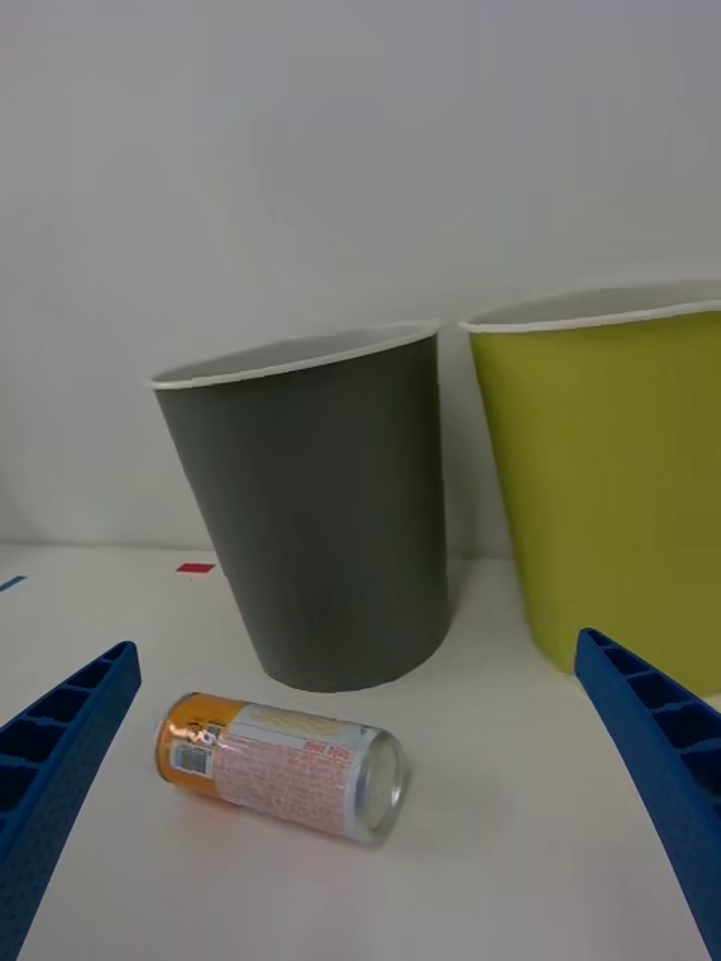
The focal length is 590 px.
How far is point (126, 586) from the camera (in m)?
0.641
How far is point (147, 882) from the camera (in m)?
0.296
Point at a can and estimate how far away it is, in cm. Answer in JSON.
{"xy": [346, 778], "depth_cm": 27.8}
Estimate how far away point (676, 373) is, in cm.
26.9
